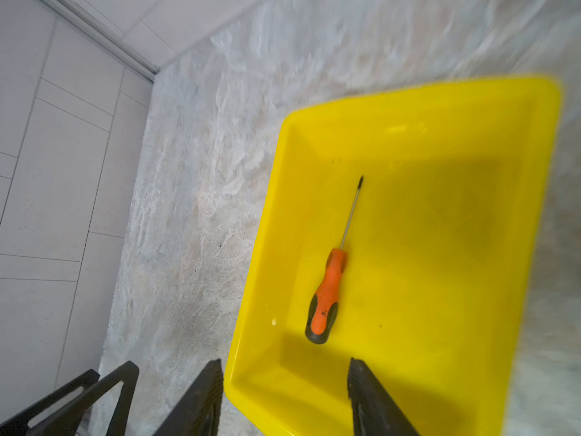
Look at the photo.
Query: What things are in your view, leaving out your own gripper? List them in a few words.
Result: Yellow container, screwdriver, grey mottled surface, pale tiles
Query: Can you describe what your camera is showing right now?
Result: I'm looking down at a yellow container resting on a mottled grey surface, with a screwdriver with an orange and black handle lying inside it. Pale tiles are visible along the left side. Dark gripper fingers show at the bottom edge of the view.
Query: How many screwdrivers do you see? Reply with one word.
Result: One
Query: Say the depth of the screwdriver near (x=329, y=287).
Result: 0.234 m
